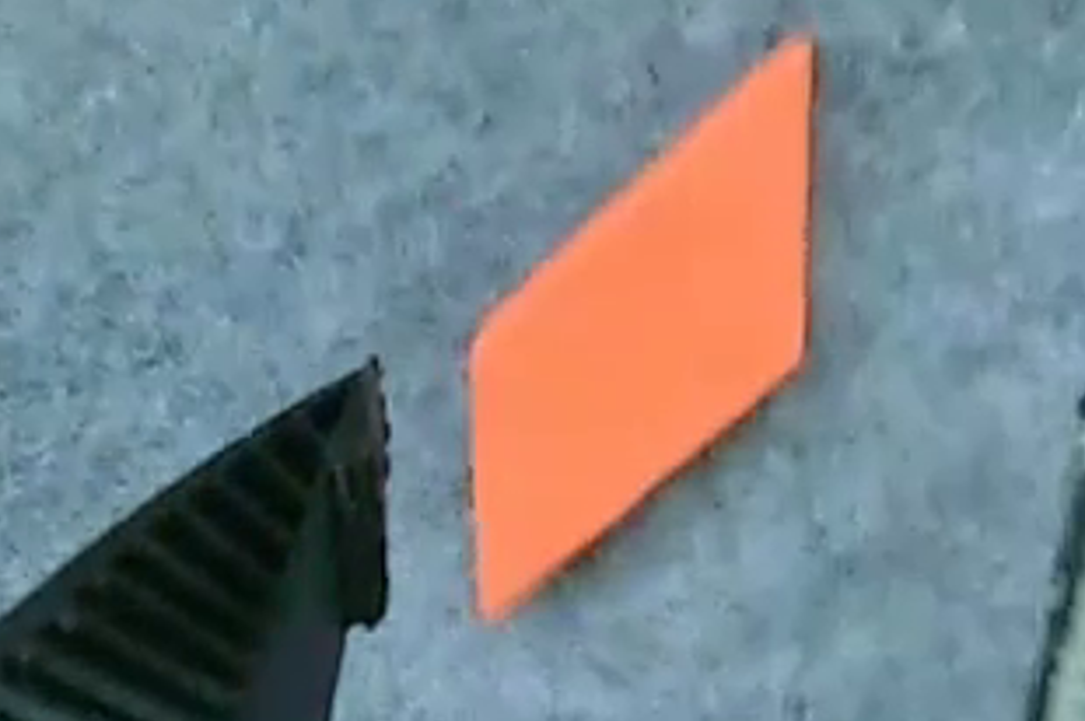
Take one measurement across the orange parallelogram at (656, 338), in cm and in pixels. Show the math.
Real span ~ 2.6 cm
Edge pixels: (566, 242), (733, 421)
Apparent span = sqrt((733 - 566)**2 + (421 - 242)**2) = 245 px
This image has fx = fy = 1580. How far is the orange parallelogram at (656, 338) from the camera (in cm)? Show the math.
Depth = focal length * real span / apparent span = 1580 * 2.6 / 245 = 16.8 cm
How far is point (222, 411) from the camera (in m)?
0.18
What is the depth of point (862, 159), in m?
0.17
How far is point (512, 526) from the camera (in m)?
0.18
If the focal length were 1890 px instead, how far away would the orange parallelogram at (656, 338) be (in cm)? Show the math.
Depth = focal length * real span / apparent span = 1890 * 2.6 / 245 = 20.1 cm
